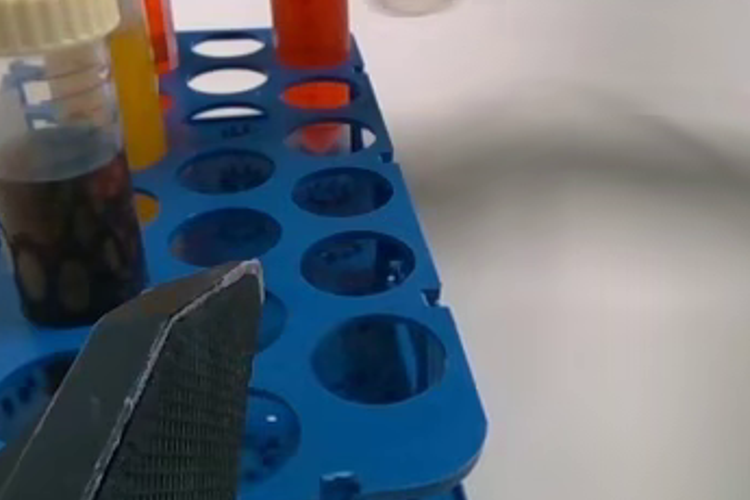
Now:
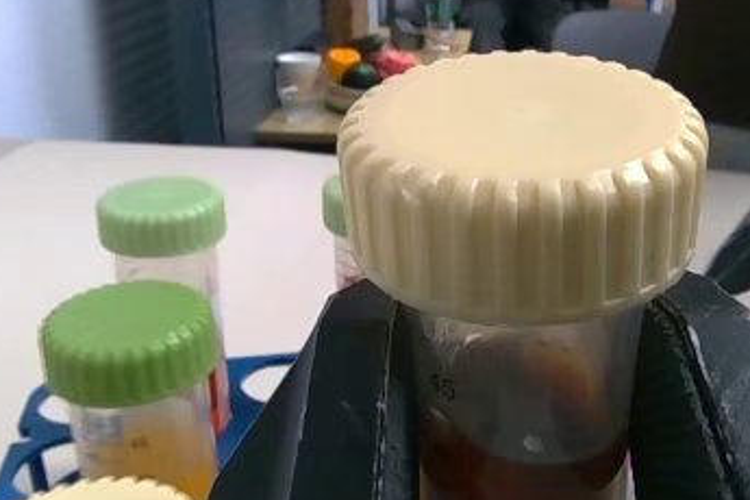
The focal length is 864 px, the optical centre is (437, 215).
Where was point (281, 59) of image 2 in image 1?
out of view
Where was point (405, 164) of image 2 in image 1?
moved
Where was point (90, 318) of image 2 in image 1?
out of view
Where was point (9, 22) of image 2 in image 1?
out of view
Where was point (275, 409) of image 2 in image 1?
on the gripper
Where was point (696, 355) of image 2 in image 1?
on the gripper
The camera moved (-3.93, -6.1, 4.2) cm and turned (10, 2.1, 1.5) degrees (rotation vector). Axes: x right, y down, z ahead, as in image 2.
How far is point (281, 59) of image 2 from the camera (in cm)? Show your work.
In image 1: out of view, so can't triangulate
Depth ≈ 143.5 cm
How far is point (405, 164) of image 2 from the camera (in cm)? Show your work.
In image 1: it moved, so can't triangulate
Depth ≈ 6.8 cm
